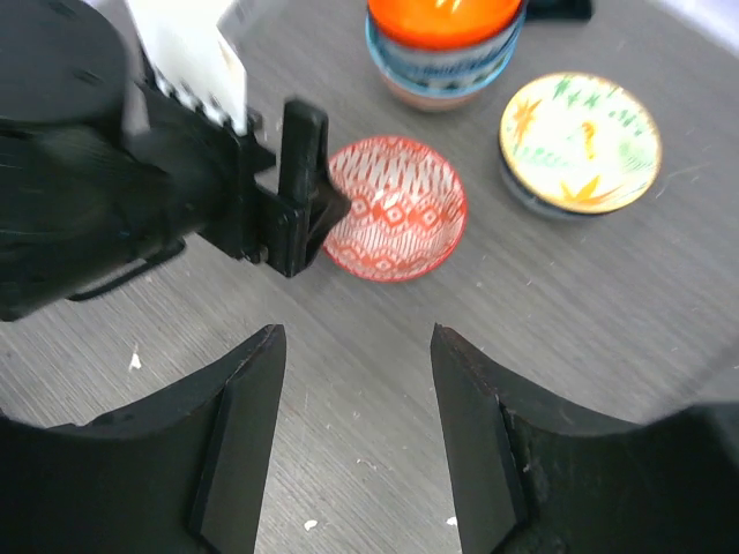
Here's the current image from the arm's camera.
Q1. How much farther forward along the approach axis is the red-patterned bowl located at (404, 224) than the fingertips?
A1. 20 centimeters

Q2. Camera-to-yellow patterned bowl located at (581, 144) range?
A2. 38 centimeters

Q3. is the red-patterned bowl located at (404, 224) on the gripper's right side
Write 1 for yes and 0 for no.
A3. 1

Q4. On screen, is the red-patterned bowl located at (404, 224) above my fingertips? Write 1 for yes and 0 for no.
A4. 1

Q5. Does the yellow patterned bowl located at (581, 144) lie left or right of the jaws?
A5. Right

